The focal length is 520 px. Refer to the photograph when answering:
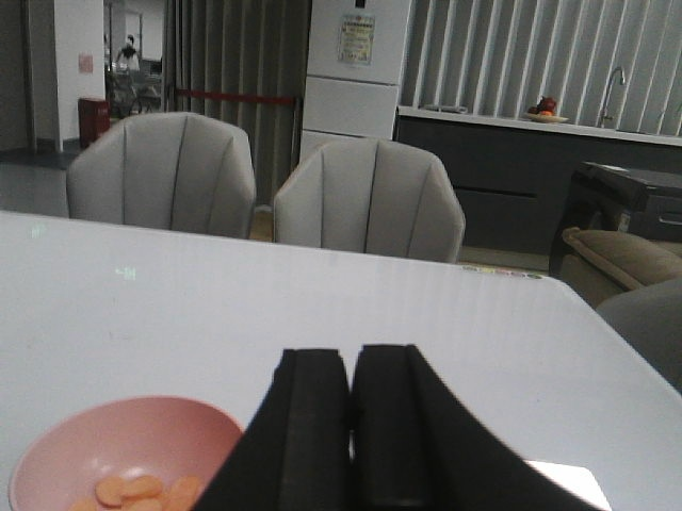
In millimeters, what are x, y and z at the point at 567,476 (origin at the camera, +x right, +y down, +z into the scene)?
(189, 193, 437)

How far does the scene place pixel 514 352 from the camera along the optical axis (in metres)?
0.640

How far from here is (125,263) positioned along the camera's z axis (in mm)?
785

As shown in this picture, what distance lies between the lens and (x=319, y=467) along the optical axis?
0.261ft

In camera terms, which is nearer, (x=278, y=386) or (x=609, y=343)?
(x=278, y=386)

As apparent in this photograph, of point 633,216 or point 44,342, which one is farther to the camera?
point 633,216

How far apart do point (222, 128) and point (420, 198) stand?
0.572 m

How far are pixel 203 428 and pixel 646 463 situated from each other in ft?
1.255

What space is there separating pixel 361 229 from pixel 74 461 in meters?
1.081

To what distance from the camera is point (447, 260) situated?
1.265 m

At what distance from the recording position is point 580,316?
0.772 meters

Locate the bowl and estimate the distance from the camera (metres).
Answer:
(123,454), 0.375 metres

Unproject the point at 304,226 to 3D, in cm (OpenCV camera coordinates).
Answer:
(-8.6, -4.4, 133.0)

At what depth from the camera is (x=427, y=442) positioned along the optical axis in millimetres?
85

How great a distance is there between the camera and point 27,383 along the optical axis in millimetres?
479

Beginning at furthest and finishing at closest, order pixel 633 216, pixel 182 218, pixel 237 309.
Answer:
pixel 633 216 > pixel 182 218 > pixel 237 309

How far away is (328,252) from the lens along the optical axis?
3.064 ft

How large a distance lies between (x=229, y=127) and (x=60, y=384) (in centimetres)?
106.9
